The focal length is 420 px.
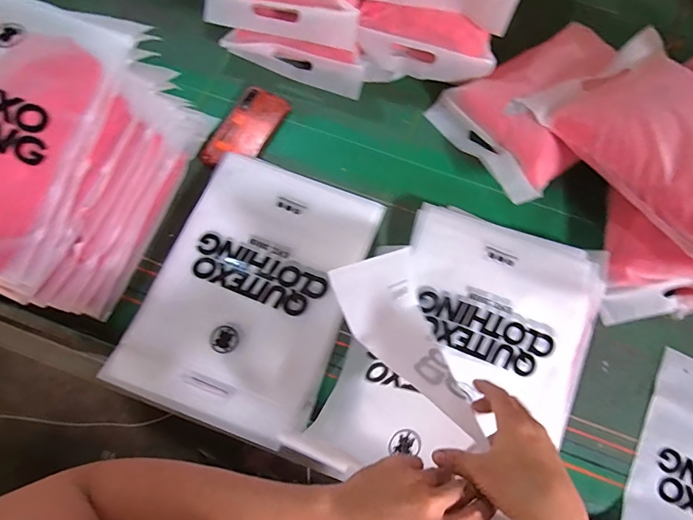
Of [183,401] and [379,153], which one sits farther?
[379,153]

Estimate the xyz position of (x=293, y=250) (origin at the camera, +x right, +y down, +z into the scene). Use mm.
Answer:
(-77, -12, 612)

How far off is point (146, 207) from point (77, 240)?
0.105 metres

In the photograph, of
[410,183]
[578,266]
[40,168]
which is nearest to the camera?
[40,168]

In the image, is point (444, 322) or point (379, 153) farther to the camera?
point (379, 153)

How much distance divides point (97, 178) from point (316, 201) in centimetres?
28.8

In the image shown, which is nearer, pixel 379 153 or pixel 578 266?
pixel 578 266

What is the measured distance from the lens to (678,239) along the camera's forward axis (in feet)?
1.646

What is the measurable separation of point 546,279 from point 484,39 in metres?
0.373

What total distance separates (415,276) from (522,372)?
0.191m

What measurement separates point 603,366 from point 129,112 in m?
0.728

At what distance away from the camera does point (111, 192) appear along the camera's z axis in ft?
1.877

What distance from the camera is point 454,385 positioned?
0.446m

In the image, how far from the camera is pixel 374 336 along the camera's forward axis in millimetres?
448

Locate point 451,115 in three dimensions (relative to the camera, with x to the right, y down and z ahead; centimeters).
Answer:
(17.2, -23.5, 69.1)

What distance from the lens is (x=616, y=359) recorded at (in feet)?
1.936

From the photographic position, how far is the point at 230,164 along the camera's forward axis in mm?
641

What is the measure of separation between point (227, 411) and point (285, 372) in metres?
0.088

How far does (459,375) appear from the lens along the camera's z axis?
0.531 meters

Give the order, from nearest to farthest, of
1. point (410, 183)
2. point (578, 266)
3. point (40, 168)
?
point (40, 168), point (578, 266), point (410, 183)

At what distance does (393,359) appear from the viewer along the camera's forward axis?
0.437 m

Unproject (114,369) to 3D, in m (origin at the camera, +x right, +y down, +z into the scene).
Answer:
(-0.299, 0.142, 0.542)

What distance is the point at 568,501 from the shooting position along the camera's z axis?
31.3 cm
